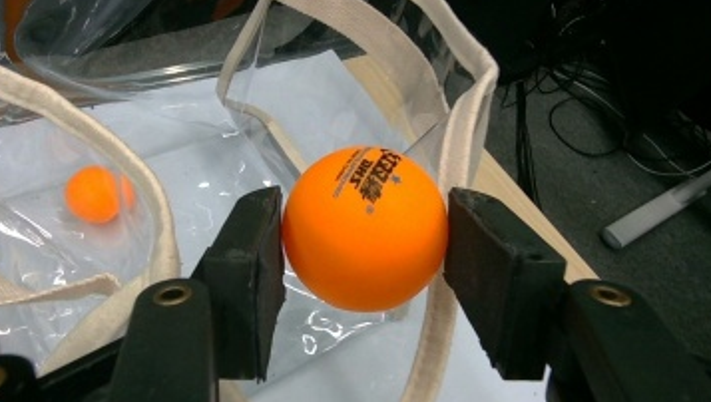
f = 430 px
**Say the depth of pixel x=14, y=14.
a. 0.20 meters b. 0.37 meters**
a. 0.20 meters

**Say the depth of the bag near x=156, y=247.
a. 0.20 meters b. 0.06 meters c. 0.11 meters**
c. 0.11 meters

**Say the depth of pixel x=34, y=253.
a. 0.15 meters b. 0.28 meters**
b. 0.28 meters

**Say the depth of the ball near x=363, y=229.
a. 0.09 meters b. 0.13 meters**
a. 0.09 meters

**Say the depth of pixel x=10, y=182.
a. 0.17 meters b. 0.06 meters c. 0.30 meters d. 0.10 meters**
c. 0.30 meters

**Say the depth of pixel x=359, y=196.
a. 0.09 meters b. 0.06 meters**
a. 0.09 meters

